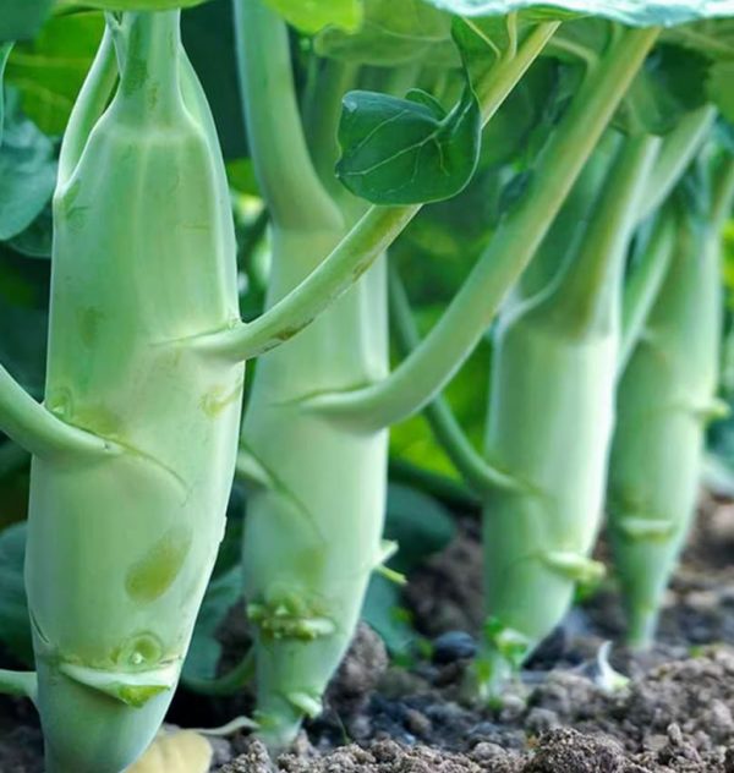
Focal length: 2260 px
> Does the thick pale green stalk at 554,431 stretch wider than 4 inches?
No
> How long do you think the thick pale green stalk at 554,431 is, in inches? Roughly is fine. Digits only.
7
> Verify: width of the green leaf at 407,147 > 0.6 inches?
Yes
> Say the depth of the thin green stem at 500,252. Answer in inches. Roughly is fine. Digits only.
25
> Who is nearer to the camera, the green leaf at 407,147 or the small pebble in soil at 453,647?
green leaf
